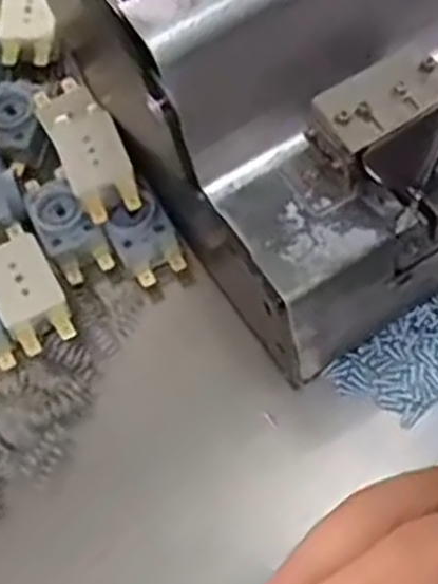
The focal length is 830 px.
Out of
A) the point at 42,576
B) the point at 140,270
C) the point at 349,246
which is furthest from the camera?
the point at 140,270

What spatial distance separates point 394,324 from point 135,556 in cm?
14.3

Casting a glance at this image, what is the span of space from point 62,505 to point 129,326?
80mm

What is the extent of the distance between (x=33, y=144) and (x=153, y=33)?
0.567 ft

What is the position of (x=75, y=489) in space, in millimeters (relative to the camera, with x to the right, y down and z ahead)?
(-58, 82, 351)

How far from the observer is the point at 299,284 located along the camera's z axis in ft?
0.88

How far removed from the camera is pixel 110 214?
36.2cm

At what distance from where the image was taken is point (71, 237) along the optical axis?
1.212ft

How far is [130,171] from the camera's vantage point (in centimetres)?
35.8

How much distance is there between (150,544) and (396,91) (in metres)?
0.21

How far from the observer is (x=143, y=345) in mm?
373

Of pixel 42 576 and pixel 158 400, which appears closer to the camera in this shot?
pixel 42 576

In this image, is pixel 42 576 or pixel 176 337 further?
pixel 176 337

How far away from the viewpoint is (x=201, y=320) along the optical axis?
37.6cm

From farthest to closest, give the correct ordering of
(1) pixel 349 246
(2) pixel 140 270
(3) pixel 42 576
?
1. (2) pixel 140 270
2. (3) pixel 42 576
3. (1) pixel 349 246

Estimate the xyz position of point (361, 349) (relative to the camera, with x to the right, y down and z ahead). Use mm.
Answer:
(59, 24, 337)

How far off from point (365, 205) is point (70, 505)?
175 mm

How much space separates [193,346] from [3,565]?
11.7 centimetres

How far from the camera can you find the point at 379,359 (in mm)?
334

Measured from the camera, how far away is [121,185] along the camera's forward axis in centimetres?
35.9

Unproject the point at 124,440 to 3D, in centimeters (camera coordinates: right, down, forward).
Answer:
(-4.0, 6.4, 36.3)

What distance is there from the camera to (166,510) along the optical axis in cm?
35.7
